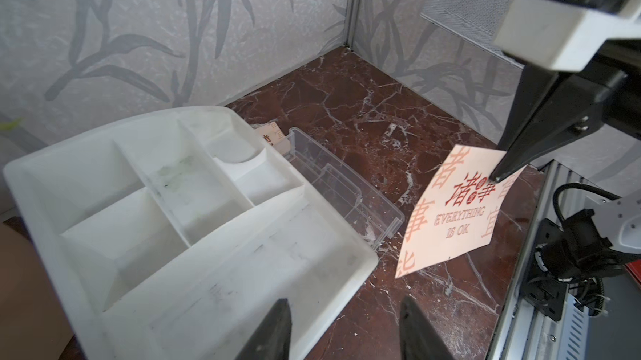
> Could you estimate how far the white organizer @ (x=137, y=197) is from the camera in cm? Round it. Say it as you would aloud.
Nineteen centimetres.
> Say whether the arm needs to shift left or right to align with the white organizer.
Left.
